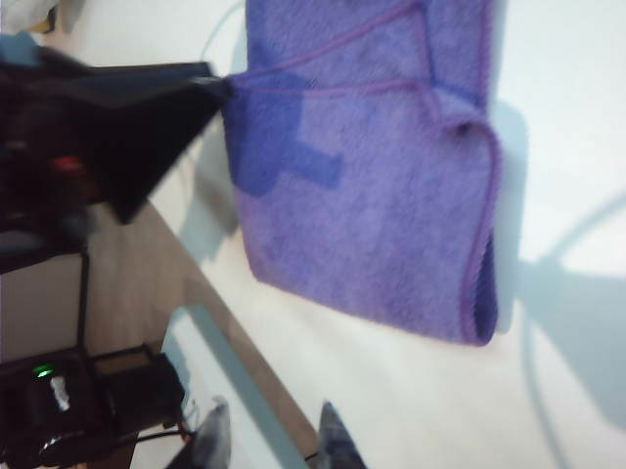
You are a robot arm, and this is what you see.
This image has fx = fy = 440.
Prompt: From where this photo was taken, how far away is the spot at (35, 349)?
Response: Approximately 332.2 centimetres

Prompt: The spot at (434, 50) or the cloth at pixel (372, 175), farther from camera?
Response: The cloth at pixel (372, 175)

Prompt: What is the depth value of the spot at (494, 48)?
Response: Approximately 17.0 centimetres

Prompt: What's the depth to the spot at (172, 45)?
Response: Approximately 36.5 centimetres

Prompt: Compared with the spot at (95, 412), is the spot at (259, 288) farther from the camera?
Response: No

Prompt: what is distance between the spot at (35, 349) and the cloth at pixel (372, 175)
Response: Approximately 387.7 centimetres

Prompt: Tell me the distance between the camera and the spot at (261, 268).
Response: Approximately 28.4 centimetres

